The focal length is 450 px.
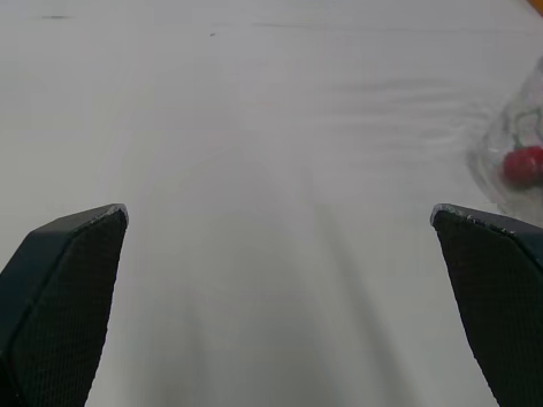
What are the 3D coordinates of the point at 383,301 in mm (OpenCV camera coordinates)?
(53, 47, 221)

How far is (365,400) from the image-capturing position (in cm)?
18.9

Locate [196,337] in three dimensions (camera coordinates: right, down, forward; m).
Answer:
(-0.030, 0.054, 0.181)

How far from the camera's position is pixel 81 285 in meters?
0.073

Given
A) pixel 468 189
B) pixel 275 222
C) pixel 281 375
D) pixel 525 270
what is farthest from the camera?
pixel 468 189

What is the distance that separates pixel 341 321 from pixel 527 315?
0.461ft

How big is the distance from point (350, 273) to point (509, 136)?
0.552 ft

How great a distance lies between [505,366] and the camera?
0.079 metres

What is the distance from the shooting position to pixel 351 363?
197 mm

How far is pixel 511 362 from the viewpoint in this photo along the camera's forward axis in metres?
0.077

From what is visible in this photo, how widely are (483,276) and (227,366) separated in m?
0.120

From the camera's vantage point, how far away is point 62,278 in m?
0.066

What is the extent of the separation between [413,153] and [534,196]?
80 mm

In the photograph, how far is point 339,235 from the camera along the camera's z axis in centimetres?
23.8

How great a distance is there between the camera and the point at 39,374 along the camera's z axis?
6.0 centimetres

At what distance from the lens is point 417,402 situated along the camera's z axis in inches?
7.65

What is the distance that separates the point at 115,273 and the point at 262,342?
0.109 metres

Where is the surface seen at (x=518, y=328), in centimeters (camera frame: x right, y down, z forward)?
(3.9, 2.0, 7.5)

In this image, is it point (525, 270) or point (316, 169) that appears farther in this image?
point (316, 169)

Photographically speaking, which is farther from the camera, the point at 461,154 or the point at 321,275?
the point at 461,154

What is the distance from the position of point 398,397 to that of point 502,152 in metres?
0.196

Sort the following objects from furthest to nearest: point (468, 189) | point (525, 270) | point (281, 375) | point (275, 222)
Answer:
point (468, 189) → point (275, 222) → point (281, 375) → point (525, 270)
